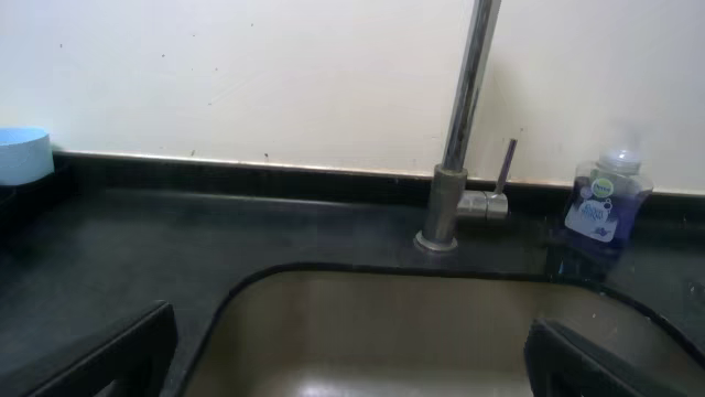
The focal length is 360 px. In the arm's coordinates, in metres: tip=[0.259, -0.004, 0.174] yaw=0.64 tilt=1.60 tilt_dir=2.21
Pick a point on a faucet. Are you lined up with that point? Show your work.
Faucet: at (463, 122)
Spot straight below the gripper: below the image
Offset right in the image ≈ 0.107 m
Offset up in the image ≈ 0.292 m
Image right, in the arm's axes = (cos(yaw), sin(yaw)) = (cos(0.64), sin(0.64)) = (0.802, 0.597)
Image up, in the arm's axes = (-sin(yaw), cos(yaw)) = (-0.597, 0.802)
Move = offset right × image right + offset up × image up = 0.107 × (0.802, 0.597) + 0.292 × (-0.597, 0.802) = (-0.089, 0.298) m
New position = tip + move = (0.259, -0.004) + (-0.089, 0.298) = (0.170, 0.294) m
Length of the move = √((-0.089)² + 0.298²) = 0.311 m
Lined up (within 0.02 m)? 0.311 ≥ 0.02, so no
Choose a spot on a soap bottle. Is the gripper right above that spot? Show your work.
Soap bottle: at (606, 192)
Spot straight below the gripper: below the image
Offset right in the image ≈ 0.298 m
Offset up in the image ≈ 0.319 m
Image right, in the arm's axes = (cos(yaw), sin(yaw)) = (cos(0.64), sin(0.64)) = (0.802, 0.597)
Image up, in the arm's axes = (-sin(yaw), cos(yaw)) = (-0.597, 0.802)
Move = offset right × image right + offset up × image up = 0.298 × (0.802, 0.597) + 0.319 × (-0.597, 0.802) = (0.049, 0.434) m
New position = tip + move = (0.259, -0.004) + (0.049, 0.434) = (0.308, 0.430) m
Length of the move = √(0.049² + 0.434²) = 0.437 m
Lined up (within 0.02 m)? 0.437 ≥ 0.02, so no
